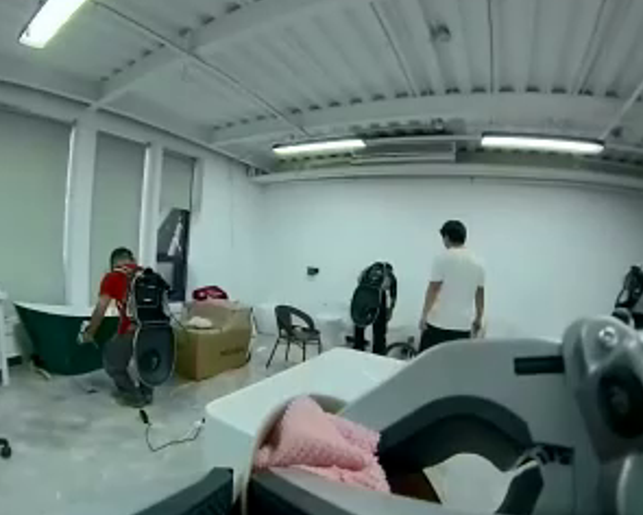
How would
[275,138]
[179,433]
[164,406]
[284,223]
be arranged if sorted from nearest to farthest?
[179,433]
[164,406]
[275,138]
[284,223]

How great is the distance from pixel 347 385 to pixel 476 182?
3610 mm

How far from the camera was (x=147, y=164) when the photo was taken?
3.651 metres

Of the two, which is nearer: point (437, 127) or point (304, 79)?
point (304, 79)

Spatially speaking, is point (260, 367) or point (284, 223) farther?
point (284, 223)

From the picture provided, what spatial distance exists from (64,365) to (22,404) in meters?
0.614

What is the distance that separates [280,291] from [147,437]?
3792 mm

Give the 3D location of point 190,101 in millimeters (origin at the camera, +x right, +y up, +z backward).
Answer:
(-1384, 1801, -3381)

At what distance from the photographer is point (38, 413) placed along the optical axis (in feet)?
5.062

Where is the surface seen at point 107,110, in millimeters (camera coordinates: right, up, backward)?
(-2165, 1660, -2921)

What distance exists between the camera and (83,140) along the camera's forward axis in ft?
9.291

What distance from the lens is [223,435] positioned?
1.117 meters

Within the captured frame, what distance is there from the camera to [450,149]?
3.985m

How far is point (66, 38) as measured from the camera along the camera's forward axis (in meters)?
1.912

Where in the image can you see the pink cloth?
(317,439)

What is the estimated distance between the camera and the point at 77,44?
2.041 metres

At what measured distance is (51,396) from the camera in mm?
1811

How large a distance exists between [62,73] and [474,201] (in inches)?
191.66
